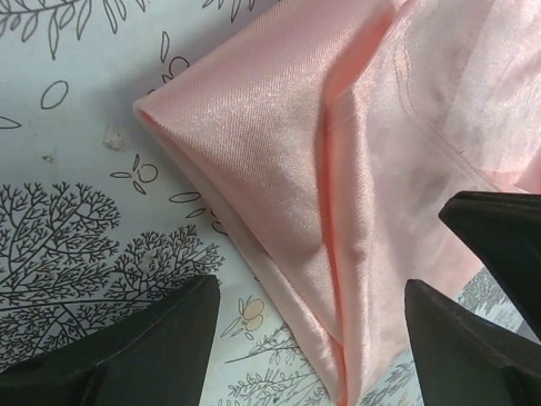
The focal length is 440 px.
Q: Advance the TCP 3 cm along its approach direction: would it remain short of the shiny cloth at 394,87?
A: Yes.
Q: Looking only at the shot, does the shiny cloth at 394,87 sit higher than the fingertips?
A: Yes.
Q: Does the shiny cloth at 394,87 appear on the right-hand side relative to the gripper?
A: Yes.
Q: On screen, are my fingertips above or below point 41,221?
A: Below.
